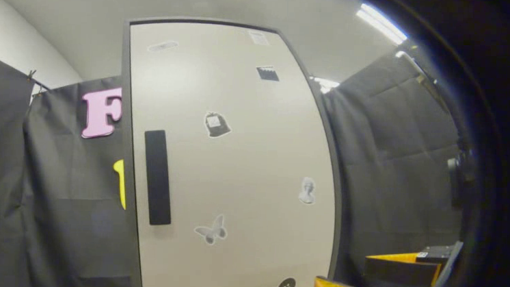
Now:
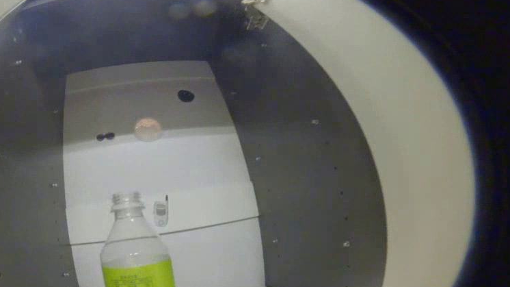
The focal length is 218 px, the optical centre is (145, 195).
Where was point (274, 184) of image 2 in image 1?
hidden
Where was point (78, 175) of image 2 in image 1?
hidden
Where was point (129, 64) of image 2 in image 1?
hidden
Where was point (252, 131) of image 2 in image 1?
hidden
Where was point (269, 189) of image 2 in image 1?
hidden
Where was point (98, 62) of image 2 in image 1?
hidden
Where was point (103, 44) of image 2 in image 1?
hidden
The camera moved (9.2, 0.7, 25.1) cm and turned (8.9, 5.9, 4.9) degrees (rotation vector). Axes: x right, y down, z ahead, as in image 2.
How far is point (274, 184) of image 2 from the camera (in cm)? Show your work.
In image 1: hidden, so can't triangulate
Depth ≈ 32.1 cm
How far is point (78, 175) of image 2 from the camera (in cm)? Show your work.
In image 1: hidden, so can't triangulate
Depth ≈ 39.8 cm
